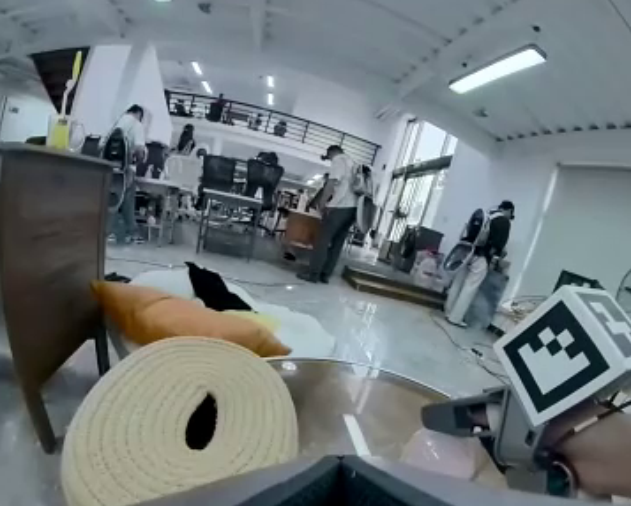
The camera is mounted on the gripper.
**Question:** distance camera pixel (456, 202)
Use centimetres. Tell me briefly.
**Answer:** Measured from the camera, pixel (456, 202) is 458.9 centimetres away.

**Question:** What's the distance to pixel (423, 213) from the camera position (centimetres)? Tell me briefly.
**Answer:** From the lens, pixel (423, 213) is about 548.4 centimetres away.

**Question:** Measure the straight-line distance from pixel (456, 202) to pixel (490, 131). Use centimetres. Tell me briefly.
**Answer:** As the crow flies, pixel (456, 202) to pixel (490, 131) is 134.7 centimetres.

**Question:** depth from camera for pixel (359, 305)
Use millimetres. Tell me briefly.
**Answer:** Pixel (359, 305) has a depth from the camera of 2646 millimetres.

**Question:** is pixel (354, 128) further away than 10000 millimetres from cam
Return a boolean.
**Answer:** False

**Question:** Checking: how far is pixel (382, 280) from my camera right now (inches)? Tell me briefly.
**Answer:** Looking through the camera, pixel (382, 280) is about 143.7 inches away.

